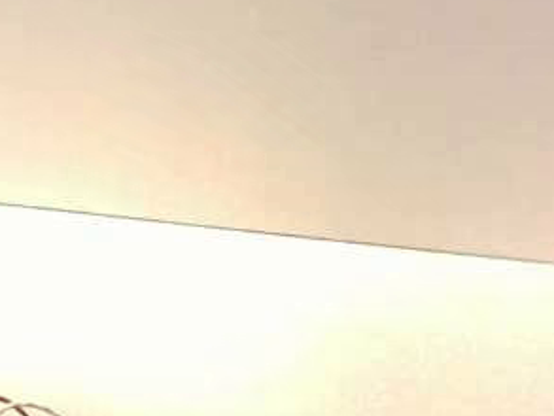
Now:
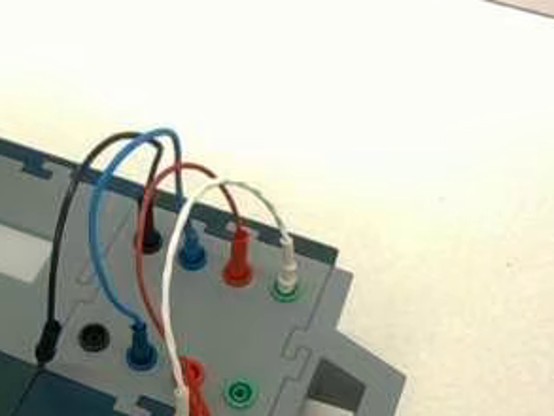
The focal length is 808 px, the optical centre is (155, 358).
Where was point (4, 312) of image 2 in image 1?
out of view
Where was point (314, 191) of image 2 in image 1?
[126, 402]
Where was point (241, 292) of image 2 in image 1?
out of view
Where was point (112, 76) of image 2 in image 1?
out of view
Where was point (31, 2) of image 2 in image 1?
out of view
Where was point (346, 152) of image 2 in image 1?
[148, 365]
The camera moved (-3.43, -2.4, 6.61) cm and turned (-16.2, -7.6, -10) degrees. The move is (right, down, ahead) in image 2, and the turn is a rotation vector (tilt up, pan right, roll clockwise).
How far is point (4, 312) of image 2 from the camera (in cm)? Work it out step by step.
Same point in image 1: out of view, so can't triangulate
Estimated depth ≈ 36.5 cm
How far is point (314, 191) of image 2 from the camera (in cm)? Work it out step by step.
Same point in image 1: (126, 402)
Lens distortion: small
Corrected for the turn = (126, 402) rotated by (16.2, 7.6, 10) degrees = (247, 174)
Shift in x = 247 - 314 = -67 px
Pixels from centre = 247 - 155 = 92 px
Depth = (focal length * move right - pixels from centre * move ahead) / shift = (808 * (-3.43) - 92 * 6.61) / (-67) = (-2771.44 - 608.12) / (-67) = -3379.56 / (-67) = 50.4 cm
